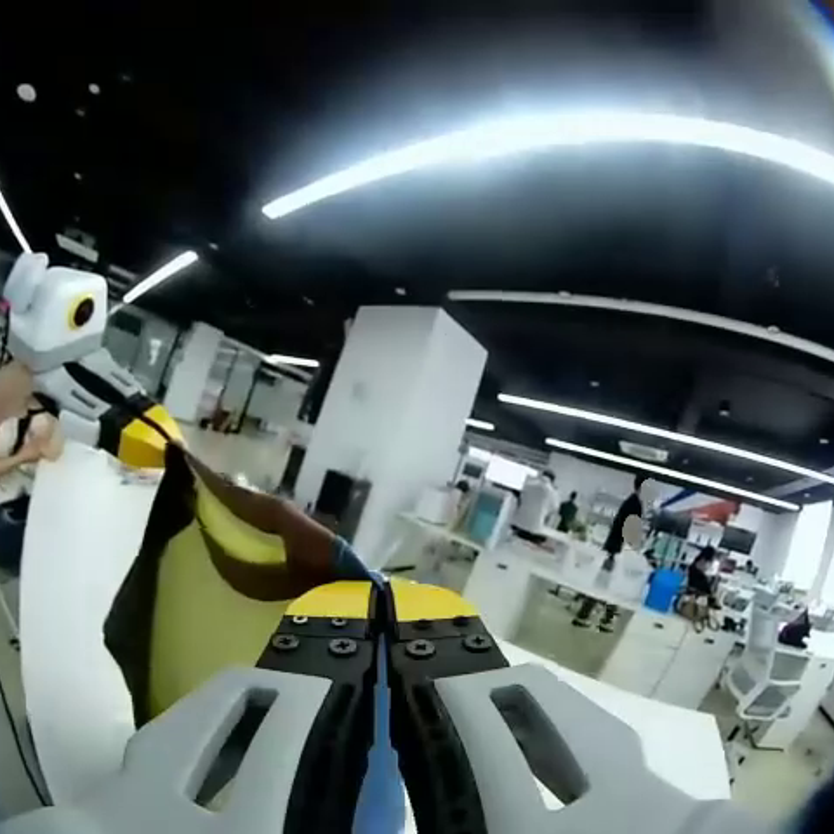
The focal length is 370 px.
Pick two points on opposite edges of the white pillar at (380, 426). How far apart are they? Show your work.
Actual size ≈ 142.8 cm
Edge pixels: (323, 406), (457, 454)
Apparent size = sqrt((457 - 323)^2 + (454 - 406)^2) = 142 px
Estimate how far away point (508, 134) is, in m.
1.179
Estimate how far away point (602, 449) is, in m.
5.400
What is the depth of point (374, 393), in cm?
333.7
